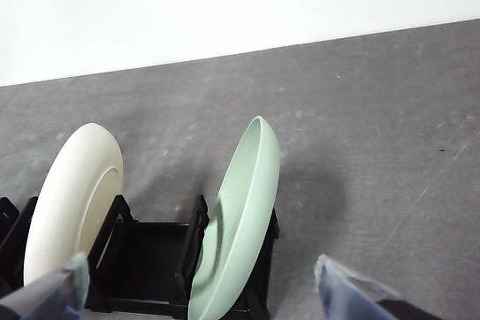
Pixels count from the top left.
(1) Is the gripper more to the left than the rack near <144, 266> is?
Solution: No
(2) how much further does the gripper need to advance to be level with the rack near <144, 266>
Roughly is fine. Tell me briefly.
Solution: Looking down the gripper's axis, the fingertips are behind the rack near <144, 266> by 0.30 metres.
